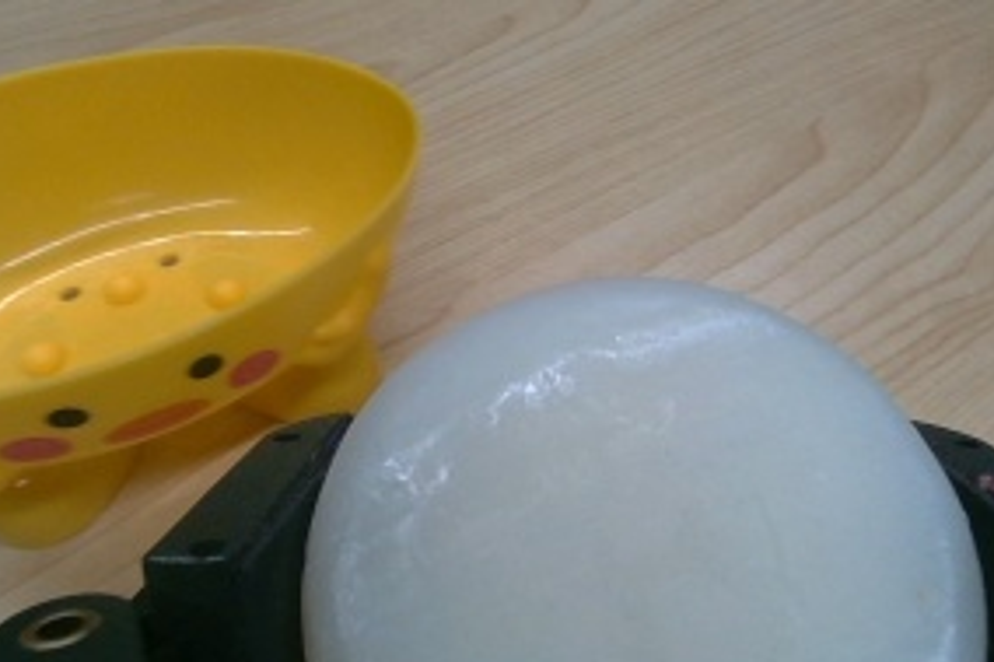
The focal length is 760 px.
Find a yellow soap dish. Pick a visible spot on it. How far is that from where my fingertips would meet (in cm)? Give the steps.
Where the fingertips would meet: pixel (604, 471), depth ≈ 11.4 cm
Yellow soap dish: pixel (96, 264), depth ≈ 16.1 cm
Ahead = object depth − fingertip depth = 16.1 − 11.4 = 4.7 cm
Right of the fingertips ≈ -10.4 cm
Down from the fingertips ≈ -4.1 cm
Straight-line distance = √(ahead² + right² + down²) = √(4.7² + (-10.4)² + (-4.1)²) = 12.1 cm
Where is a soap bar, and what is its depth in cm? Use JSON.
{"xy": [645, 569], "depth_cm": 6.8}
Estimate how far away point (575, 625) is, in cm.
6.6
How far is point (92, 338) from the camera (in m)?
0.152
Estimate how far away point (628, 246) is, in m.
0.205
